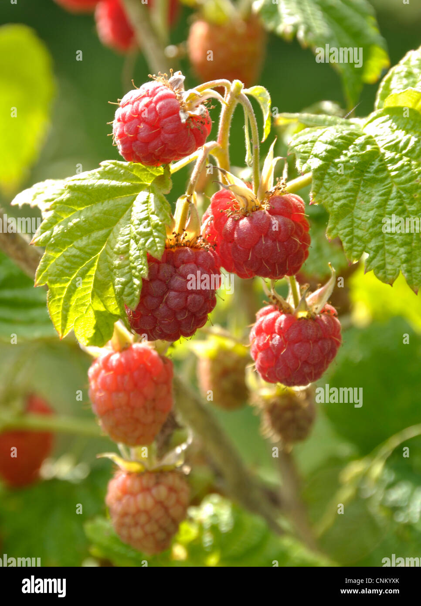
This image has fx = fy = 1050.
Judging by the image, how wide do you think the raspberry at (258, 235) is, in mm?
19 mm
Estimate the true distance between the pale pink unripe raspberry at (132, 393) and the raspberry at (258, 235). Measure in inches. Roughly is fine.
2 in
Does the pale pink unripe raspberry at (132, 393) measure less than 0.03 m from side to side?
Yes
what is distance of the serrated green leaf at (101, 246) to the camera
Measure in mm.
183 mm
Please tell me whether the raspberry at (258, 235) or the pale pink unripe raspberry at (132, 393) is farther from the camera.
The pale pink unripe raspberry
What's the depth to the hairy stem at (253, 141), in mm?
180 mm
